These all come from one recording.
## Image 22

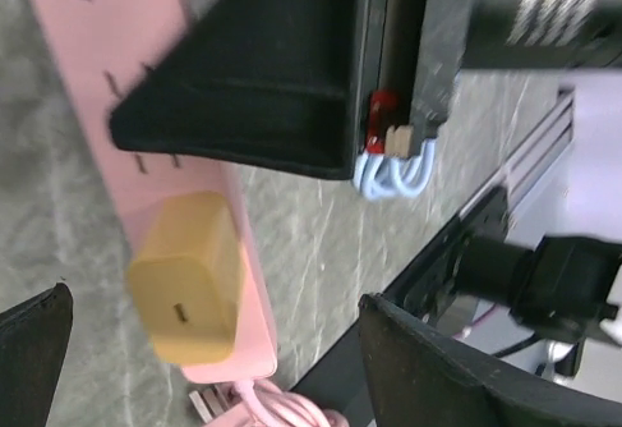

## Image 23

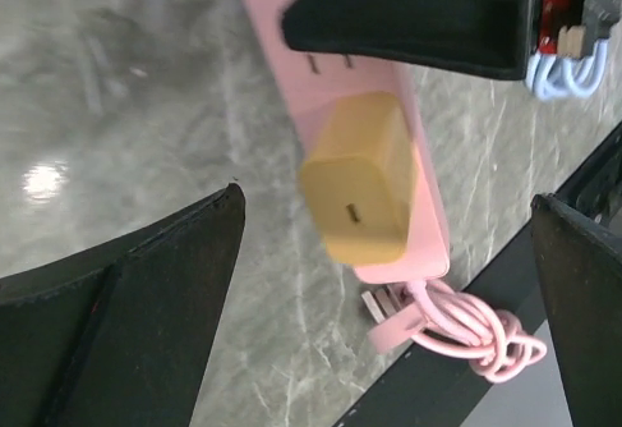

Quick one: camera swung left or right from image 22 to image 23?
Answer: left
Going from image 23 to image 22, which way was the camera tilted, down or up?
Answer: up
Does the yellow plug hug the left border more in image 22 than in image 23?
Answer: yes
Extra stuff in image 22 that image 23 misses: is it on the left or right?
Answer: right
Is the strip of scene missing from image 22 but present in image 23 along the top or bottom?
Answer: bottom
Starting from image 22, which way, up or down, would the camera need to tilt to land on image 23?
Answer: down
